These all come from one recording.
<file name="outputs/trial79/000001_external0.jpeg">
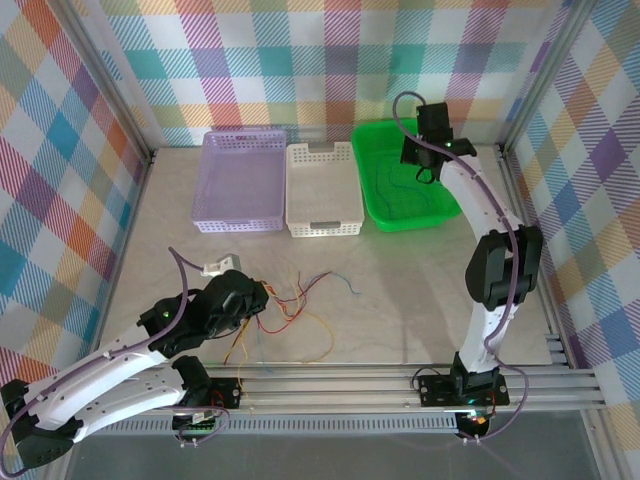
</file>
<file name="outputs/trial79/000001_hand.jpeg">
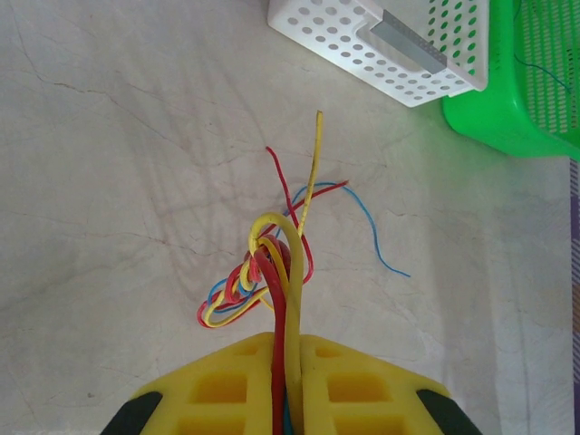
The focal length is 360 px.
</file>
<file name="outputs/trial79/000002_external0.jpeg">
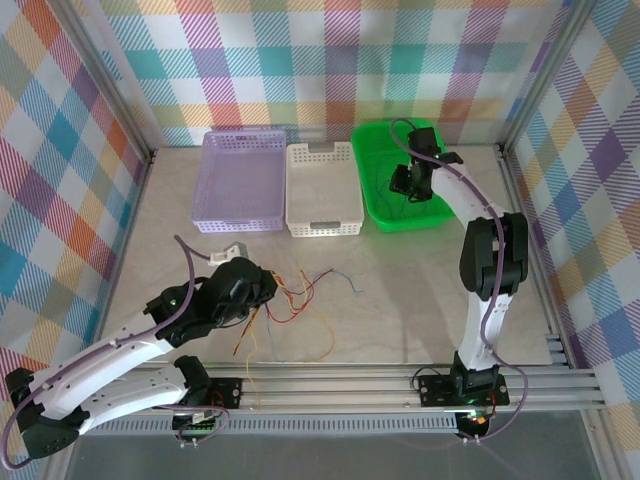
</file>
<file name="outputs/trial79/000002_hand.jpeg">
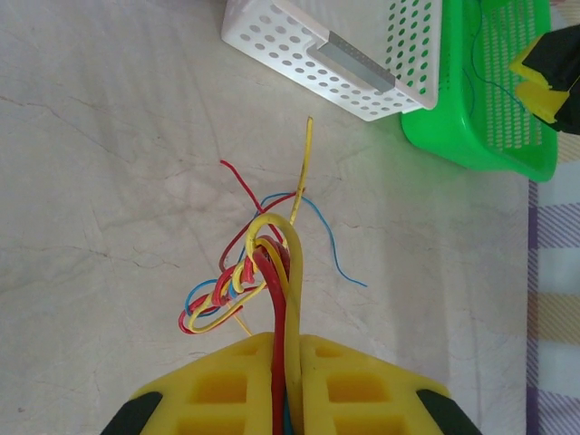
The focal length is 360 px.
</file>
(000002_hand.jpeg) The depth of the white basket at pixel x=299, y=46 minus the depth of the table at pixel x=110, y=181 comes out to 4.4 cm.
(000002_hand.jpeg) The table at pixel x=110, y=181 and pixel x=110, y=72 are 7.9 cm apart.
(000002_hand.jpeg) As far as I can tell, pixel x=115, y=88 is 25.3 cm from the camera.
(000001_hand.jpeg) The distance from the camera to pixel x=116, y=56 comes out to 23.3 cm.
